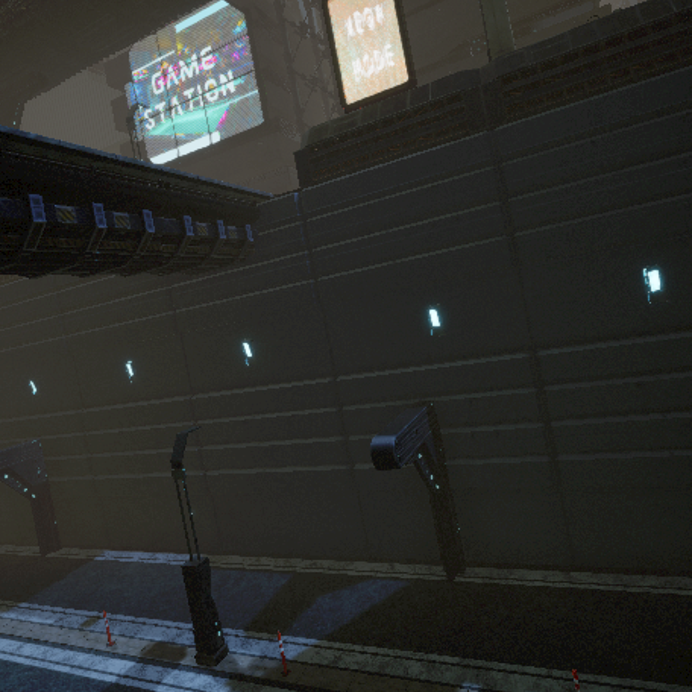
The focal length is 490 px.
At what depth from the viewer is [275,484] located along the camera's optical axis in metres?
16.9

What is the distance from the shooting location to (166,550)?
65.3 feet

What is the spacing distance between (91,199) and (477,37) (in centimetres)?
2121

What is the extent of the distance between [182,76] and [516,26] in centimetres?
1927

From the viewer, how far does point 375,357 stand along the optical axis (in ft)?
48.9

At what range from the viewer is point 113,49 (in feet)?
78.1

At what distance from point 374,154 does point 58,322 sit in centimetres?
1498

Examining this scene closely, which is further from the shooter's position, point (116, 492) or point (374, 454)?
point (116, 492)

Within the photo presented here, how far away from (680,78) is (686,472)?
30.2 feet

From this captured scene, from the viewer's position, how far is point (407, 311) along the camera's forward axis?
46.8 feet

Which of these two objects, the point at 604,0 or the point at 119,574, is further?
the point at 604,0

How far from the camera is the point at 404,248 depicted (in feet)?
45.2

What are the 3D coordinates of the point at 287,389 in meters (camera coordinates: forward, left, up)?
(16.16, 1.91, -1.36)

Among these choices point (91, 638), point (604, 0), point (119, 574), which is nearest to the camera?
point (91, 638)

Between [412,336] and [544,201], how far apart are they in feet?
16.8

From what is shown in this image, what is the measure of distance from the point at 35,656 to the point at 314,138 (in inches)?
678

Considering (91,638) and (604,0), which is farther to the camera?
(604,0)

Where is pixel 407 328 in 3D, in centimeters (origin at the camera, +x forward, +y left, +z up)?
(1434, -183, 57)

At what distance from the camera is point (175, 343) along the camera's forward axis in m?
18.2

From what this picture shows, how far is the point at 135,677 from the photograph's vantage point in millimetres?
12725

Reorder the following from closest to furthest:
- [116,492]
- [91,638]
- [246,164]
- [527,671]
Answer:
[527,671]
[91,638]
[116,492]
[246,164]

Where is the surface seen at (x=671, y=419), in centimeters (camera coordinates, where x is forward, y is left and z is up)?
(1169, -782, -172)

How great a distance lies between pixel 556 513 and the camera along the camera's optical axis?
13370 mm
